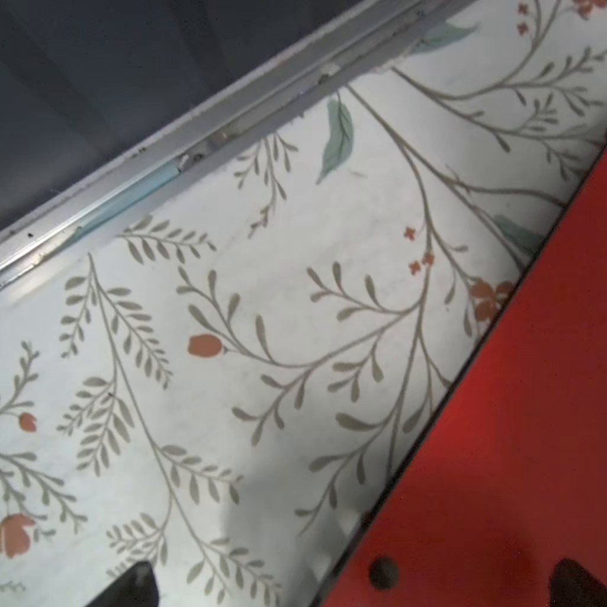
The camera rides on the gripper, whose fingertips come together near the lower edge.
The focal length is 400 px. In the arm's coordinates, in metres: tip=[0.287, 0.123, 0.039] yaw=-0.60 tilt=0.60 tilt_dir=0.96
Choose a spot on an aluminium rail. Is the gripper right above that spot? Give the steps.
Aluminium rail: at (59, 227)
Where the gripper would land: (347, 562)
Gap right in the image ≈ -0.096 m
Gap up in the image ≈ 0.096 m
Image right, in the arm's axes = (cos(yaw), sin(yaw)) = (cos(-0.60), sin(-0.60)) = (0.825, -0.565)
Image up, in the arm's axes = (-sin(yaw), cos(yaw)) = (0.565, 0.825)
Move = gap right × image right + gap up × image up = -0.096 × (0.825, -0.565) + 0.096 × (0.565, 0.825) = (-0.025, 0.133) m
Target = tip + move = (0.287, 0.123) + (-0.025, 0.133) = (0.262, 0.256) m
Length of the move = √((-0.025)² + 0.133²) = 0.135 m
Lined up (within 0.02 m)? 0.135 ≥ 0.02, so no
